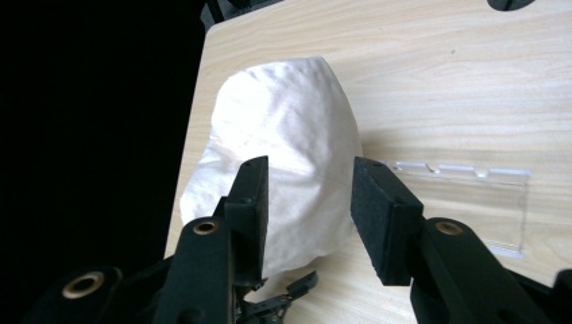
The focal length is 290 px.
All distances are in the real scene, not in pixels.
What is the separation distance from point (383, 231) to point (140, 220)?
103.4 centimetres

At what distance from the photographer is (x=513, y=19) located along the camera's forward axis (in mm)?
303

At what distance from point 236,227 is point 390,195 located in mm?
40

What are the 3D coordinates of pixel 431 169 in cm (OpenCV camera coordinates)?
(16.2, 0.9, 32.6)

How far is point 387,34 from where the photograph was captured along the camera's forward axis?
38.4 cm

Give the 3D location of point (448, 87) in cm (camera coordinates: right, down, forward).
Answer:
(18.4, -8.4, 33.0)

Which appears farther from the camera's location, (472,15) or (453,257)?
(472,15)

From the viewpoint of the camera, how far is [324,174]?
25.0 centimetres

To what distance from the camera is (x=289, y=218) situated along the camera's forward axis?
0.809ft

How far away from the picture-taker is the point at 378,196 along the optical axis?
0.264 feet

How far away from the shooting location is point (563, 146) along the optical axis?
266 mm

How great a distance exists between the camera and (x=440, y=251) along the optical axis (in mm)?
62

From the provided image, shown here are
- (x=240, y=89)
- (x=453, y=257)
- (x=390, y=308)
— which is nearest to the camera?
(x=453, y=257)

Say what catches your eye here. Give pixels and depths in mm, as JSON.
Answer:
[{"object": "rack", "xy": [466, 196], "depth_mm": 302}, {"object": "bag", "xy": [290, 155], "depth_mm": 248}]

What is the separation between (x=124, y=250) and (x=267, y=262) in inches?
33.09

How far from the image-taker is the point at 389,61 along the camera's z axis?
37.7 centimetres

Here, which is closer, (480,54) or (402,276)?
(402,276)

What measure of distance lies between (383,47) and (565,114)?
0.203m
